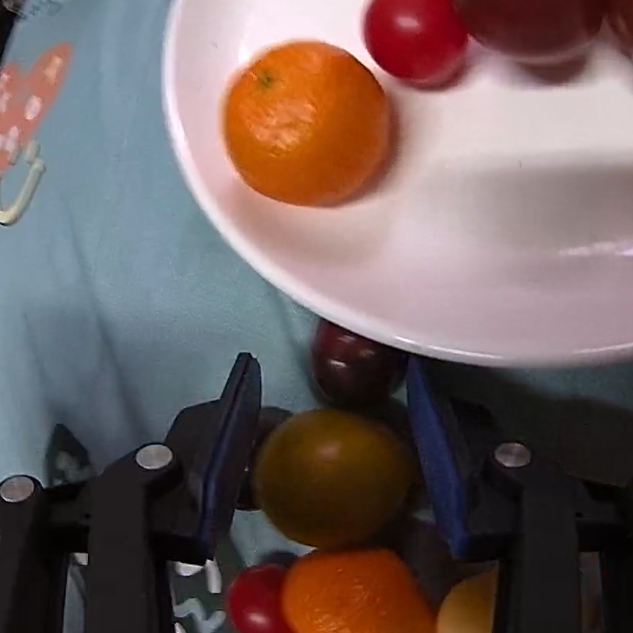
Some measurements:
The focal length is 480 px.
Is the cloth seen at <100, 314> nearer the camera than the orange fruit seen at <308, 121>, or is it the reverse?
the orange fruit

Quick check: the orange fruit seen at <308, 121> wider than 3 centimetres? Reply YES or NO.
YES

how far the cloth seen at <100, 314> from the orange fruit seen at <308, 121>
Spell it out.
fourteen centimetres

